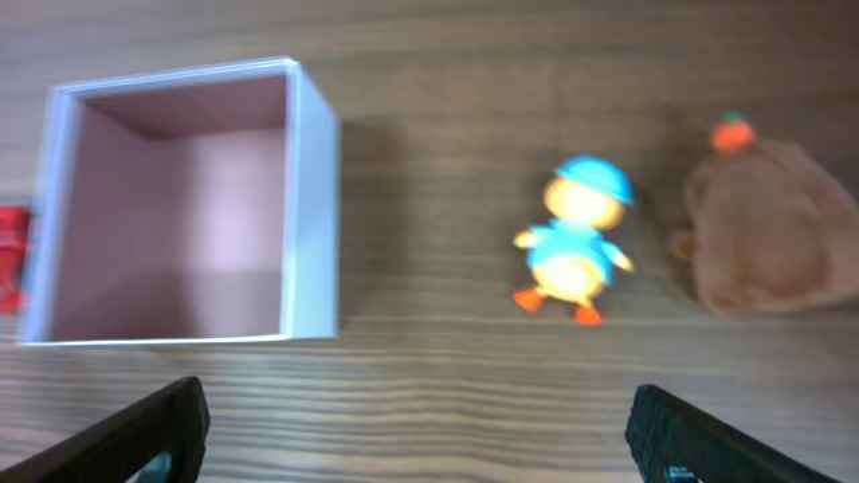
Q1. If the brown plush at (x=771, y=243) and the blue cap at (x=585, y=169) were packed in a box in reverse order from how the photo shows them, which side would the brown plush at (x=771, y=243) be on, right or left?
A1. Left.

Q2. With y growing downward, would a filter keeping objects whose y is greater than the y of the blue cap at (x=585, y=169) keep the brown plush at (x=771, y=243)?
A2. Yes.

Q3. To crop the brown plush at (x=771, y=243) out of this picture while leaving the blue cap at (x=585, y=169) in, which edge, right or left, should the crop come from?
A3. Right.

